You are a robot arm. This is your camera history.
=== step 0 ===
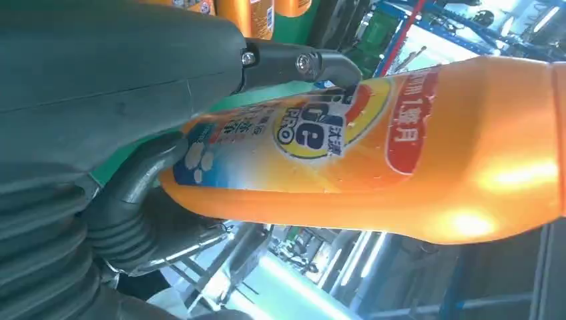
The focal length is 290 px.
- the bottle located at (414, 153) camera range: 11.8 centimeters
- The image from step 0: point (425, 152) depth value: 11.7 centimeters
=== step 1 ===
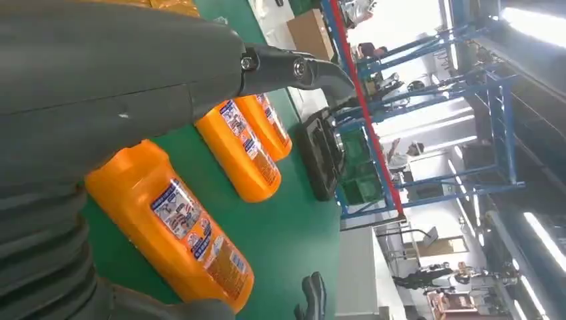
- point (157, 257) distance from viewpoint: 24.7 centimeters
